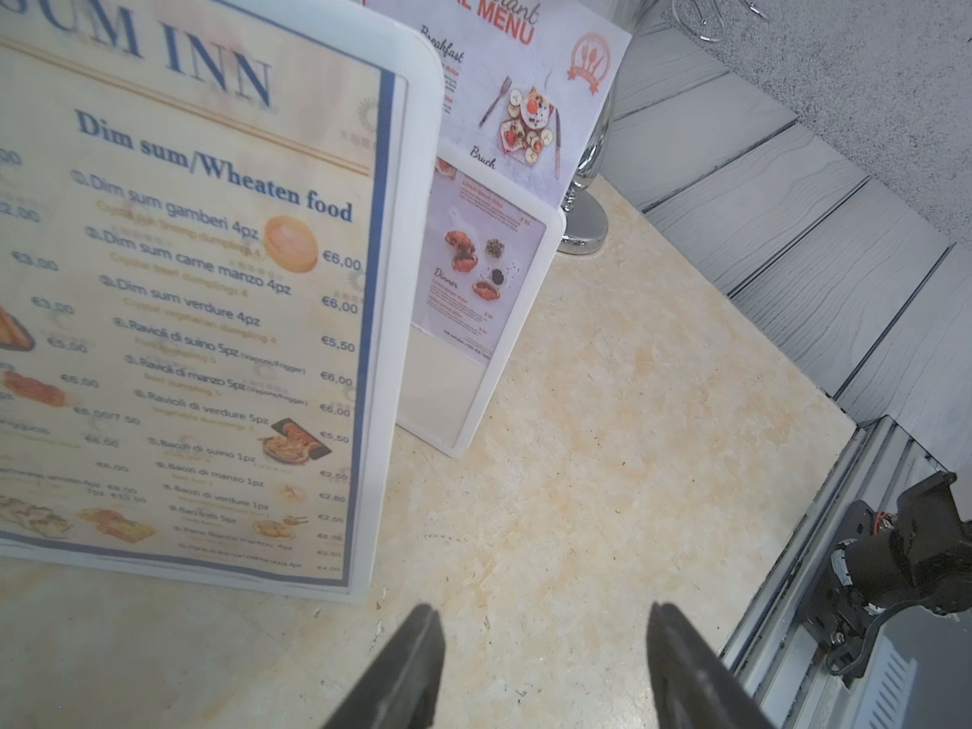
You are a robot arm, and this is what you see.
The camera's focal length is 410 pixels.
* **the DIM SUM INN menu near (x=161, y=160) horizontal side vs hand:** left
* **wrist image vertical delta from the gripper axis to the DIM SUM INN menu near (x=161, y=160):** 9.0 cm up
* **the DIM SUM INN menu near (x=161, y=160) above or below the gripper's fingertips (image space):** above
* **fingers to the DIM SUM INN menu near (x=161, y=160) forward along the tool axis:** 8.6 cm
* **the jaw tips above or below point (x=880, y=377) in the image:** below
